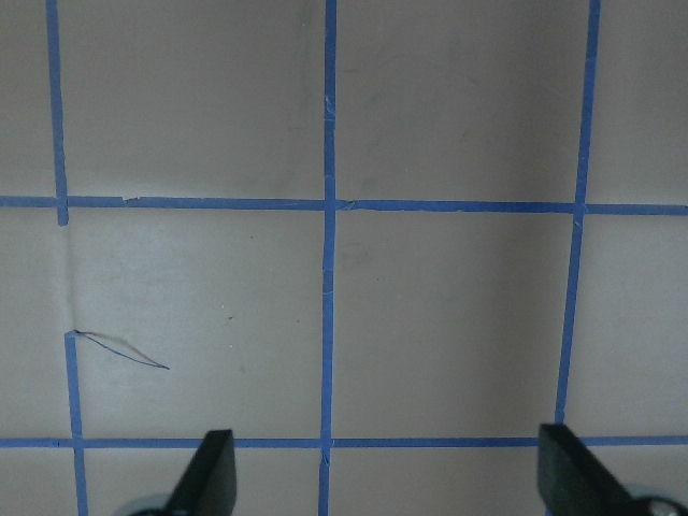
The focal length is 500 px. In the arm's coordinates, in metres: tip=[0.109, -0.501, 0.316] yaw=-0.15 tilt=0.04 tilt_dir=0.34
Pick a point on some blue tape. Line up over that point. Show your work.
Blue tape: at (56, 81)
Where the gripper would land: (347, 288)
Offset right in the image: about -0.253 m
Offset up in the image: about 0.194 m
Image right, in the arm's axes = (cos(yaw), sin(yaw)) = (cos(-0.15), sin(-0.15)) = (0.989, -0.149)
Image up, in the arm's axes = (-sin(yaw), cos(yaw)) = (0.149, 0.989)
Move = offset right * image right + offset up * image up = -0.253 * (0.989, -0.149) + 0.194 * (0.149, 0.989) = (-0.221, 0.230) m
Goal = tip + move = (0.109, -0.501) + (-0.221, 0.230) = (-0.112, -0.271) m
Distance to move = sqrt((-0.221)^2 + 0.230^2) = 0.319 m
Lined up before the move (within 0.02 m)? 0.319 >= 0.02, so no
